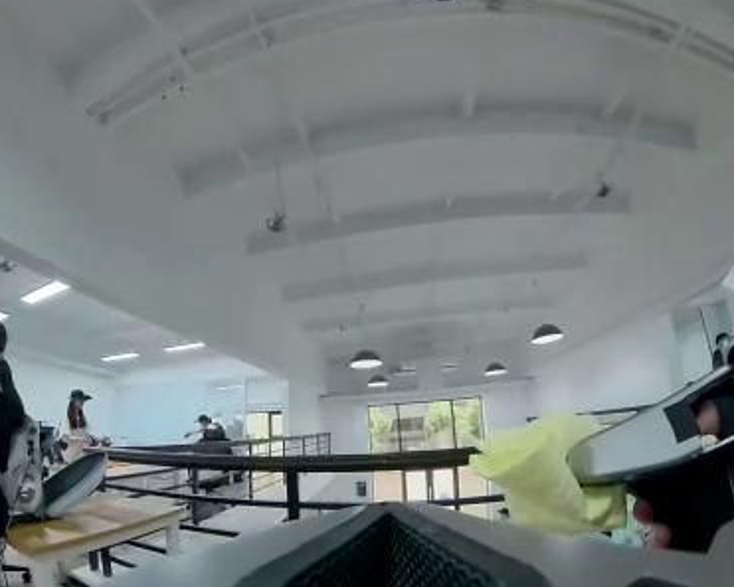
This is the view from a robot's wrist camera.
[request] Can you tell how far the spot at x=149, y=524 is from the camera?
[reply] 2.7ft
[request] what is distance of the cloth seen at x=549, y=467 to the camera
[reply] 0.4ft
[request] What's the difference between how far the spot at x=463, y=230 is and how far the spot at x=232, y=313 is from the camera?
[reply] 2.9ft
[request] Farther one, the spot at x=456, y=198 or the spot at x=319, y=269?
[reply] the spot at x=319, y=269
